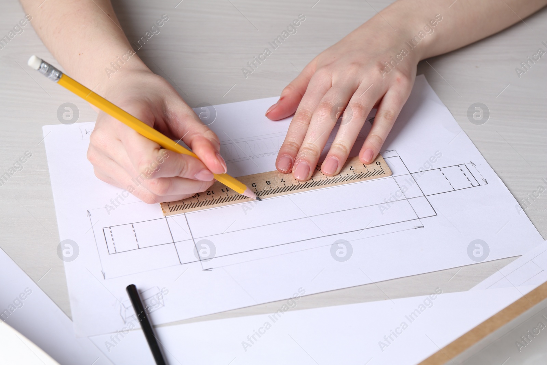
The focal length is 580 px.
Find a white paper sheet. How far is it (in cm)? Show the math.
Position in the image: (281, 225)
Opposite edges: (63, 237), (511, 195)
Span in the image = √((511 − 63)² + (237 − 195)²) = 450 px
True span ≈ 30.5 cm
Distance from the camera = focal length × true span ÷ span in the image = 580 × 30.5 ÷ 450 = 39.3 cm
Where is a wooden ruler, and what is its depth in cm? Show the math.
Position in the image: (278, 185)
Opposite edges: (161, 207), (386, 166)
Span in the image = √((386 − 161)² + (207 − 166)²) = 229 px
True span ≈ 16.5 cm
Distance from the camera = focal length × true span ÷ span in the image = 580 × 16.5 ÷ 229 = 41.8 cm
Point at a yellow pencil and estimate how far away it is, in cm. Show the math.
Position in the image: (130, 120)
Opposite edges: (29, 59), (259, 198)
Span in the image = √((259 − 29)² + (198 − 59)²) = 269 px
True span ≈ 15.4 cm
Distance from the camera = focal length × true span ÷ span in the image = 580 × 15.4 ÷ 269 = 33.2 cm
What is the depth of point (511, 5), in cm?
53.0
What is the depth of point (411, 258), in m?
0.381
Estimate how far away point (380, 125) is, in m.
0.449
